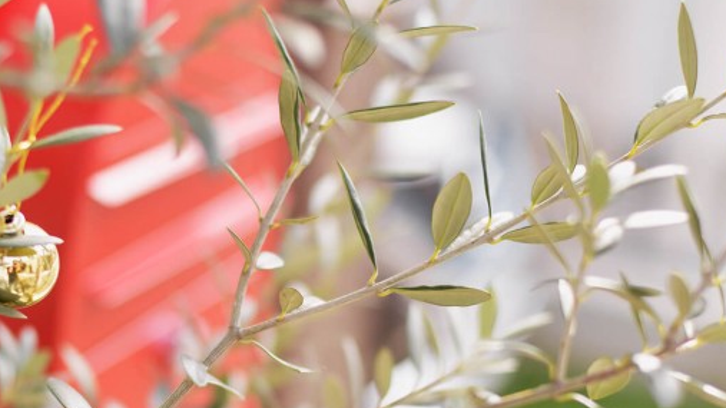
Estimate how far from the lens the hanging ornament at (16, 261) is. Measure in cm.
The picture puts the hanging ornament at (16, 261) at a depth of 75.3 cm.
